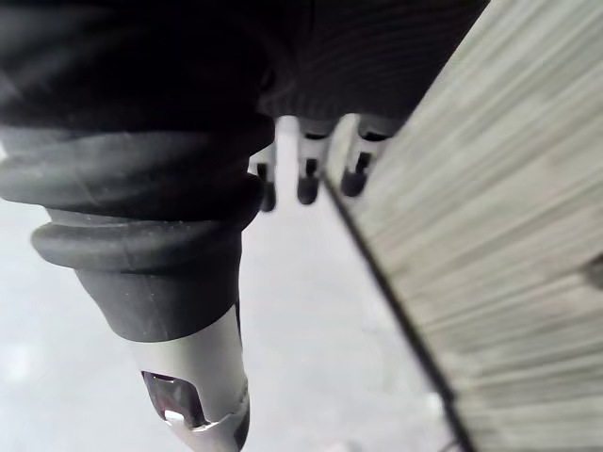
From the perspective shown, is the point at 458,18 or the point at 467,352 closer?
the point at 458,18

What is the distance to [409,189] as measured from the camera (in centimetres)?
59.7

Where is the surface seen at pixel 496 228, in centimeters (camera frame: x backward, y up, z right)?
(-48.7, 1.6, 34.8)

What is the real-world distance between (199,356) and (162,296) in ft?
0.076

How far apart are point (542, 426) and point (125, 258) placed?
2.204 ft

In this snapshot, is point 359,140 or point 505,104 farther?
point 505,104

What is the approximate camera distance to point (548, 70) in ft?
1.418

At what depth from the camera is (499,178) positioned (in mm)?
482

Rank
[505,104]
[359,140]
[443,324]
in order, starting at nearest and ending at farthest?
[359,140] → [505,104] → [443,324]

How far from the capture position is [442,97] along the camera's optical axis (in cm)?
54.4

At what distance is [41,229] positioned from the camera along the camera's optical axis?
0.198ft

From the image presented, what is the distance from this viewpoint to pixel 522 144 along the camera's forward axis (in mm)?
459

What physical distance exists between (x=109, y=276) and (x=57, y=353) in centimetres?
49.3

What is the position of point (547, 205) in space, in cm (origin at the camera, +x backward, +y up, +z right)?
(-43.7, 4.9, 39.3)

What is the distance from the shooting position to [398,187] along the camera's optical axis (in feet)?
2.016

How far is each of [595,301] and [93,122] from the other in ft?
1.952

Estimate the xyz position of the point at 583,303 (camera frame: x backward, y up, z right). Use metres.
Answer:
(-0.409, -0.096, 0.425)

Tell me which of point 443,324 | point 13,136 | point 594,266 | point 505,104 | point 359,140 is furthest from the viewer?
point 443,324

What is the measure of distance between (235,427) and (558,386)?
22.75 inches

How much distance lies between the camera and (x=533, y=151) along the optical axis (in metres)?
0.448

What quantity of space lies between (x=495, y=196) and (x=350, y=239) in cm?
31.4

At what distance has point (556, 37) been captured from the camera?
0.423 meters
